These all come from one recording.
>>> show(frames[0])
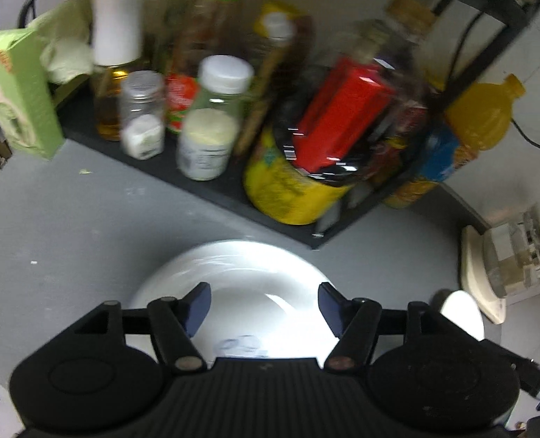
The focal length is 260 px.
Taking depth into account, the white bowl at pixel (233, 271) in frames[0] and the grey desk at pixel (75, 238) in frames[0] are 17.3 cm apart.
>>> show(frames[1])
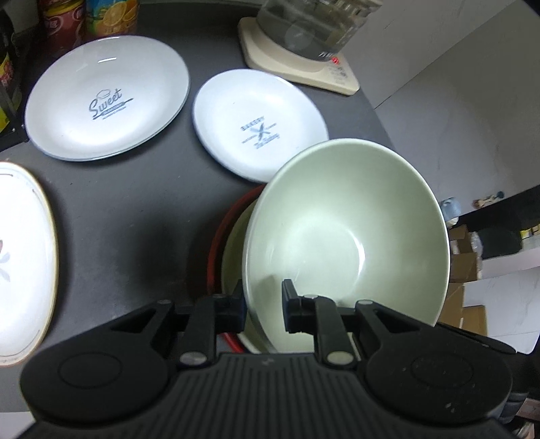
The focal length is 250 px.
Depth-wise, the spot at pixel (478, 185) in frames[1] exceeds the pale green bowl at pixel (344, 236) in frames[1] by 49.7 cm.
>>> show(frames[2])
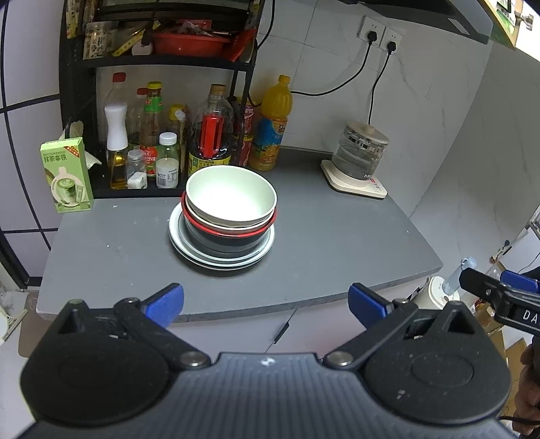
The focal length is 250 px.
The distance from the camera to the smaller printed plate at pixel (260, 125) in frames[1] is 29.9 cm.
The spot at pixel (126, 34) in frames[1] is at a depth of 24.0 cm.
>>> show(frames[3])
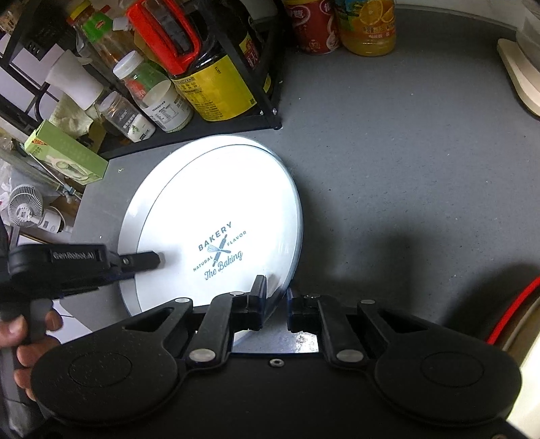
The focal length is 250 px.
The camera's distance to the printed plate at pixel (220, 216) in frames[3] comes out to 20.0 cm.
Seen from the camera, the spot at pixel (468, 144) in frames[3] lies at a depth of 20.2 cm.
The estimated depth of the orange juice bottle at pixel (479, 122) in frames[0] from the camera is 22.5 cm.
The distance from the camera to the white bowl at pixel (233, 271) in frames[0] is 24.3 cm.
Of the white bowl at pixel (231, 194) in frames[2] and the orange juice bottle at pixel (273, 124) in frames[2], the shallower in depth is the white bowl.
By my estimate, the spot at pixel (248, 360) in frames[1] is 6.1 cm from the camera.
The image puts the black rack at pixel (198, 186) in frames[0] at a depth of 27.0 cm.
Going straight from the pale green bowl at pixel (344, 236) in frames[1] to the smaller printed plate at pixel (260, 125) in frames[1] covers 18.6 cm.
